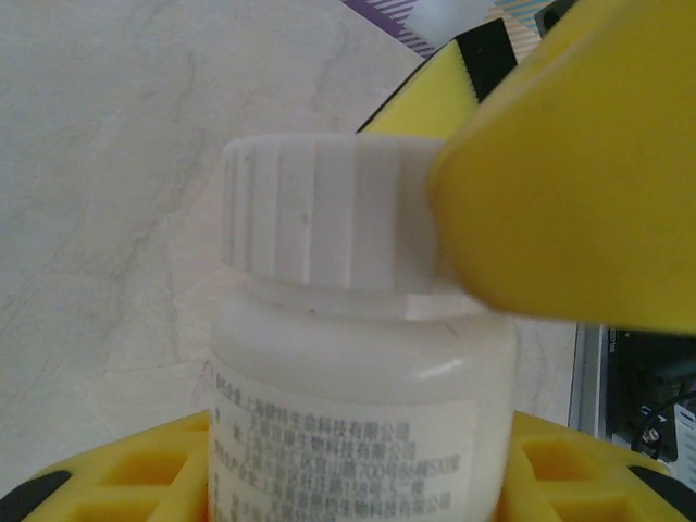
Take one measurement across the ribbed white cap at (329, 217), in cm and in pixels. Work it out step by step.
True size: about 1.8 cm
Edges: (326, 287), (333, 135)
Size in the image = sqrt((333 - 326)^2 + (287 - 135)^2) = 152 px
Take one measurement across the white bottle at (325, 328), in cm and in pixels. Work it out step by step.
True size: about 4.1 cm
Edges: (213, 326), (514, 334)
Size in the image = sqrt((514 - 213)^2 + (334 - 326)^2) = 301 px
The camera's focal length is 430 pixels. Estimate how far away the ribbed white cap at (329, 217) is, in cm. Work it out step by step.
Distance = focal length * true size / size in the image = 430 * 1.8 / 152 = 5.1 cm
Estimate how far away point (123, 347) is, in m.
0.260
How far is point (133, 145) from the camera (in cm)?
33.0
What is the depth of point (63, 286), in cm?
26.3
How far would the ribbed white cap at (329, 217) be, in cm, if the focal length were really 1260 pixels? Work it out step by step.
Distance = focal length * true size / size in the image = 1260 * 1.8 / 152 = 14.9 cm
